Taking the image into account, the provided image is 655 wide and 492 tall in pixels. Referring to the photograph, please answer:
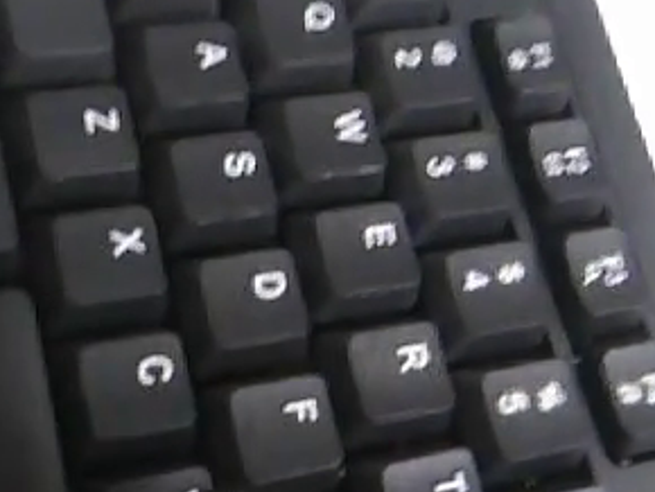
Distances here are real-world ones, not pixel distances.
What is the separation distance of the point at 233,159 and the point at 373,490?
5.2 centimetres

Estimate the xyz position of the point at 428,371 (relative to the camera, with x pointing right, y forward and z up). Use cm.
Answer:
(1.5, 16.2, -1.8)

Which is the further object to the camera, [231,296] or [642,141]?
[642,141]

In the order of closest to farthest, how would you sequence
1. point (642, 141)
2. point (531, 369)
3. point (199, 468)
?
point (199, 468)
point (531, 369)
point (642, 141)

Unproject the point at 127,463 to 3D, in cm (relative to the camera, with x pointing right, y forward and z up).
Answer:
(-2.7, 14.5, -2.9)

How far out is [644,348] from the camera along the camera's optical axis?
0.575 feet

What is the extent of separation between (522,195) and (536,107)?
16 mm

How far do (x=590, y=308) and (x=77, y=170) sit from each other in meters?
0.080

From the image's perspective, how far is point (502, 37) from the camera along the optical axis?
0.189 metres

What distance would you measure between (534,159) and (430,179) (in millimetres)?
19

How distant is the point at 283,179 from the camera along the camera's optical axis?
168mm

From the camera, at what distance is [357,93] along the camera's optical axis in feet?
0.578

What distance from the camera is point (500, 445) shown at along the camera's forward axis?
16.2cm

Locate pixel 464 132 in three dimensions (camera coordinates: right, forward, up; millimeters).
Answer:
(22, 184, 18)

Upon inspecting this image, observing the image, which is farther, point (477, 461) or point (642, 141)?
point (642, 141)

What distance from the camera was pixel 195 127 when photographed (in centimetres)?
16.7

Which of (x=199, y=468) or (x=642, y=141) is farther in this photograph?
(x=642, y=141)

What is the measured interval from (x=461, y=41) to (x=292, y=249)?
0.048m

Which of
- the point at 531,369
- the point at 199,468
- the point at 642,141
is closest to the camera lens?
the point at 199,468

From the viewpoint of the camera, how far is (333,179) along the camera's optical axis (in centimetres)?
16.9

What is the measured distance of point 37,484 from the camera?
13.9cm

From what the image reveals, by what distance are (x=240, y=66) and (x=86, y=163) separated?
0.030 m

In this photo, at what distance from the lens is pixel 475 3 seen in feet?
0.633
